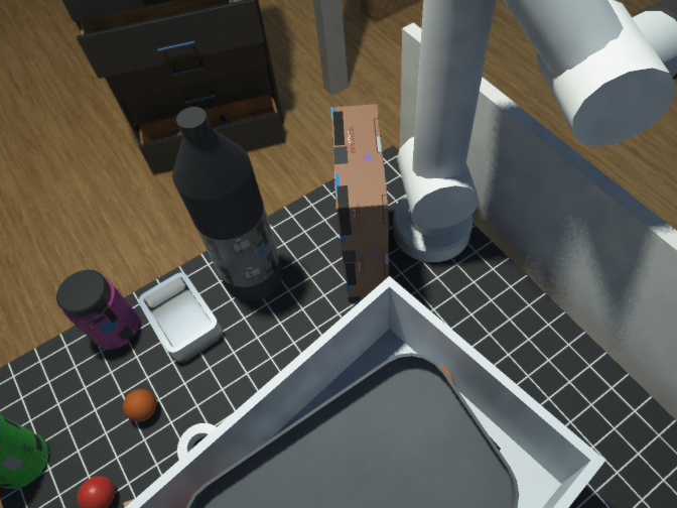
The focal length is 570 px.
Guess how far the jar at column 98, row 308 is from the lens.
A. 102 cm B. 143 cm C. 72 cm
C
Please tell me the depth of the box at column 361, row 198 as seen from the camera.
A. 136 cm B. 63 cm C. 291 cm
B
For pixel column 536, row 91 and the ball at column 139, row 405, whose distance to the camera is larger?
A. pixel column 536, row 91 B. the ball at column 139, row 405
A
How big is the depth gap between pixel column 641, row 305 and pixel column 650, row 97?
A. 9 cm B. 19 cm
B
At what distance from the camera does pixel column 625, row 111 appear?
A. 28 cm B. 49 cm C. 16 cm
B
